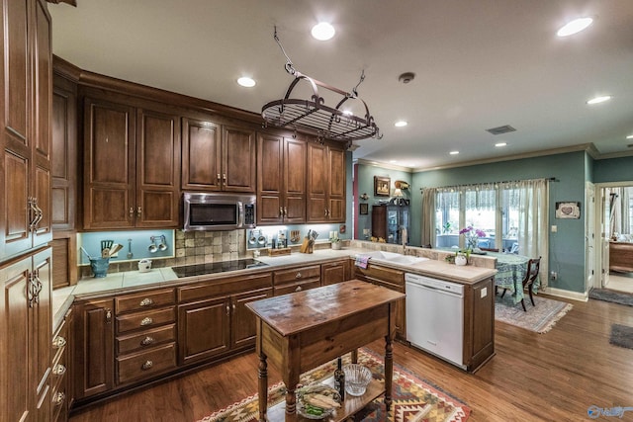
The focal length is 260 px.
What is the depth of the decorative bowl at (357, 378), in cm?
209.6
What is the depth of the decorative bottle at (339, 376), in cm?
196.5
